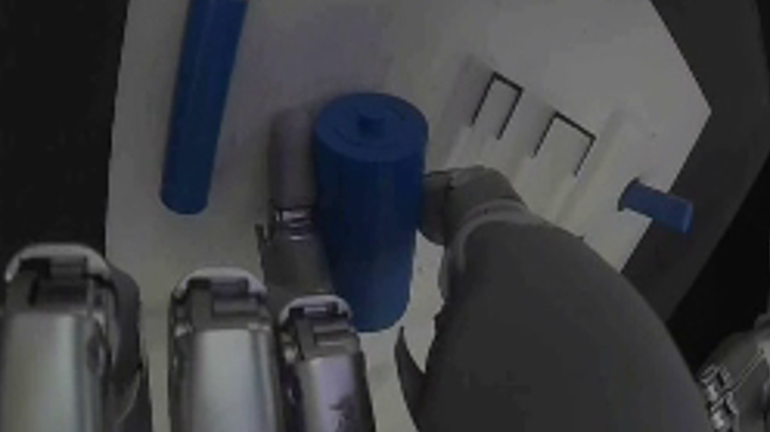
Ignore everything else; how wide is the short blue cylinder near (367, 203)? approx. 3.1 centimeters
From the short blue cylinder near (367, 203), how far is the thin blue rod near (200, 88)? approx. 5.0 centimeters
